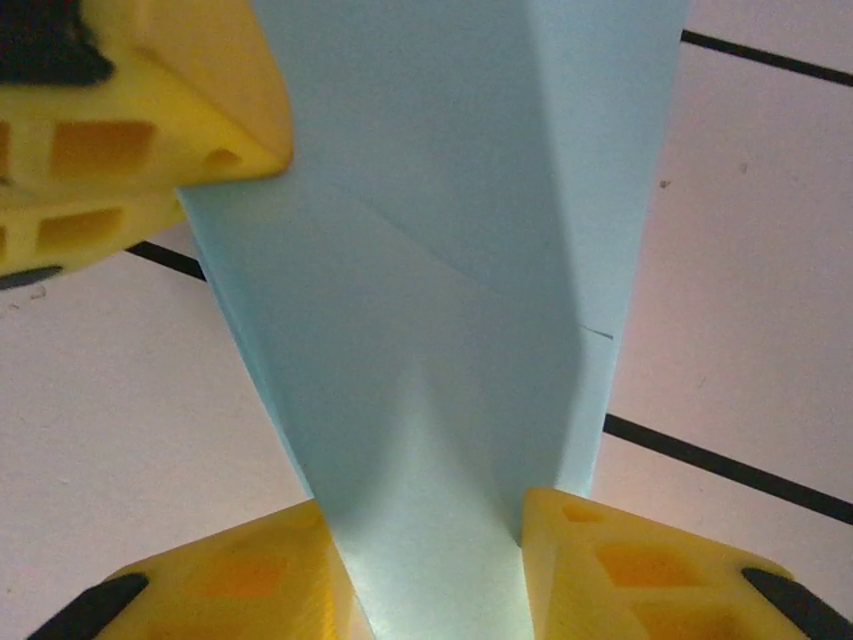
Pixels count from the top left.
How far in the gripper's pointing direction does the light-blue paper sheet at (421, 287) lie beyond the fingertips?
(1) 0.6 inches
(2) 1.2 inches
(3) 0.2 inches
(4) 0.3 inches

2

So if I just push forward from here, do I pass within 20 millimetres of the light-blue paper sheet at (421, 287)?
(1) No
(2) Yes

1

